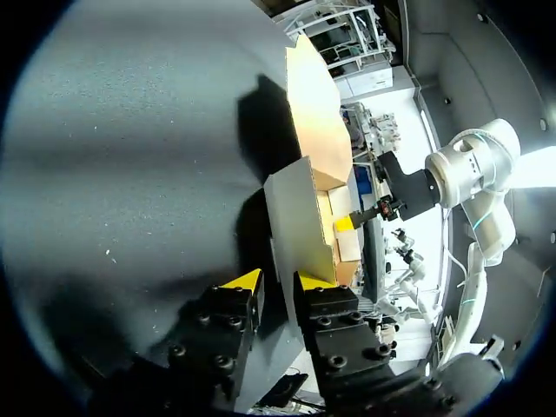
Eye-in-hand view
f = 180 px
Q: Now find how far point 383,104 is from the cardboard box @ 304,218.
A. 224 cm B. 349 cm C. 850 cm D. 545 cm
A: D. 545 cm
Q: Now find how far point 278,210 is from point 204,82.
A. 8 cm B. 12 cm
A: B. 12 cm
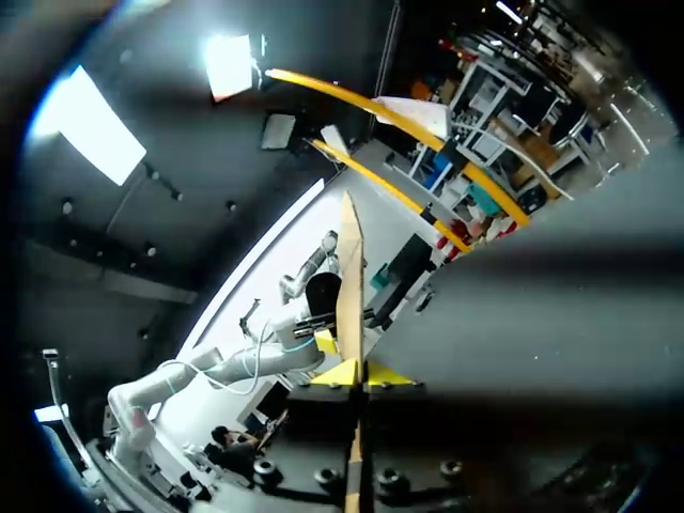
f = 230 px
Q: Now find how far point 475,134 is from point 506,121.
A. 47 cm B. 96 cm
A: A. 47 cm
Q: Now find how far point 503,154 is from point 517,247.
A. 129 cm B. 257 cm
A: B. 257 cm
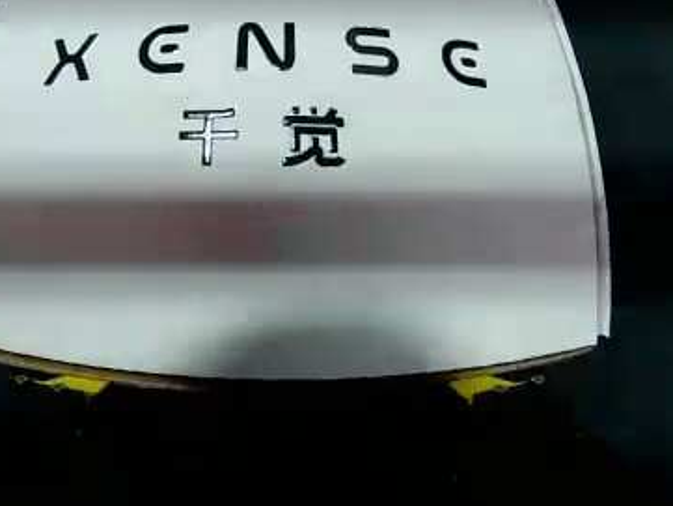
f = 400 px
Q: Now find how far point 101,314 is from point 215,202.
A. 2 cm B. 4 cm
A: B. 4 cm
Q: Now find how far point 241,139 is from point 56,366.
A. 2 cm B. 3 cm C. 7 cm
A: C. 7 cm
